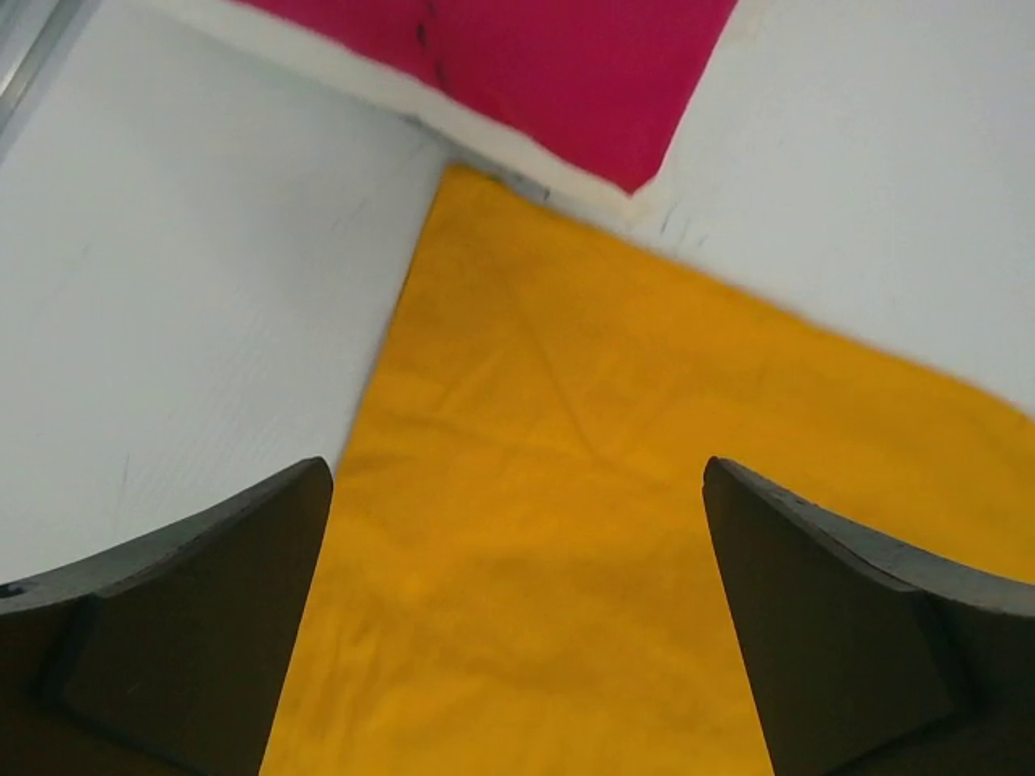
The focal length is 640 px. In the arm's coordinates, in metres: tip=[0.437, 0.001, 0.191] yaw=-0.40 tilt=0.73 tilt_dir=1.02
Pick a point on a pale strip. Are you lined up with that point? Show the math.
Pale strip: at (405, 99)
Spot straight below the gripper: (474, 376)
Error right in the image: about -0.028 m
Error up in the image: about 0.115 m
Image right, in the arm's axes = (cos(yaw), sin(yaw)) = (cos(-0.40), sin(-0.40)) = (0.921, -0.389)
Image up, in the arm's axes = (-sin(yaw), cos(yaw)) = (0.389, 0.921)
Move = error right * image right + error up * image up = -0.028 * (0.921, -0.389) + 0.115 * (0.389, 0.921) = (0.019, 0.117) m
Goal = tip + move = (0.437, 0.001) + (0.019, 0.117) = (0.456, 0.118) m
Length of the move = sqrt(0.019^2 + 0.117^2) = 0.119 m
Lined up (within 0.02 m)? 0.119 >= 0.02, so no
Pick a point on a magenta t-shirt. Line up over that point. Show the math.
Magenta t-shirt: at (534, 67)
Spot straight below the gripper: (474, 376)
Error right in the image: about 0.021 m
Error up in the image: about 0.125 m
Image right, in the arm's axes = (cos(yaw), sin(yaw)) = (cos(-0.40), sin(-0.40)) = (0.921, -0.389)
Image up, in the arm's axes = (-sin(yaw), cos(yaw)) = (0.389, 0.921)
Move = error right * image right + error up * image up = 0.021 * (0.921, -0.389) + 0.125 * (0.389, 0.921) = (0.068, 0.107) m
Goal = tip + move = (0.437, 0.001) + (0.068, 0.107) = (0.505, 0.108) m
Length of the move = sqrt(0.068^2 + 0.107^2) = 0.127 m
Already lined up (within 0.02 m)? 0.127 >= 0.02, so no
